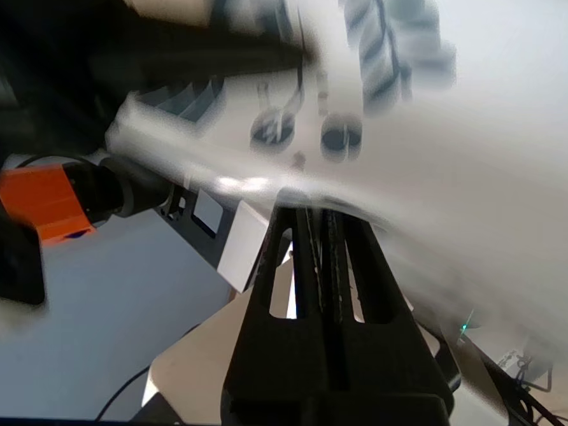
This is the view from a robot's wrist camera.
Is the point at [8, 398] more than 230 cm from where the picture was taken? Nope.
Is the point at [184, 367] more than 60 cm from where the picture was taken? Nope.
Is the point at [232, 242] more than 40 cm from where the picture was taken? Yep.
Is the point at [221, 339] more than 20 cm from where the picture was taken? Yep.
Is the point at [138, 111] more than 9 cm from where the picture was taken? Yep.
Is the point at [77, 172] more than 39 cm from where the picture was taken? Yep.
